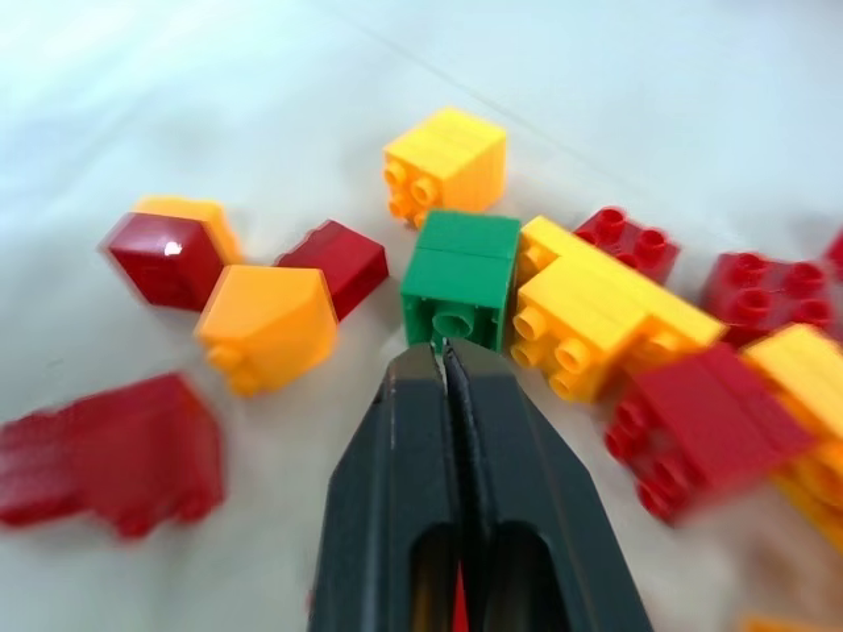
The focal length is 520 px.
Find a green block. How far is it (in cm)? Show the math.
Pixel: (460, 278)
Endpoints: (406, 274), (510, 290)
Apparent span = √((510 − 406)² + (290 − 274)²) = 105 px
Physical span ≈ 3.0 cm
Depth = focal length × physical span / apparent span = 520 × 3.0 / 105 = 14.9 cm
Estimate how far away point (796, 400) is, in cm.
12.2
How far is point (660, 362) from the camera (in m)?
0.138
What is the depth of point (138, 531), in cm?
12.5
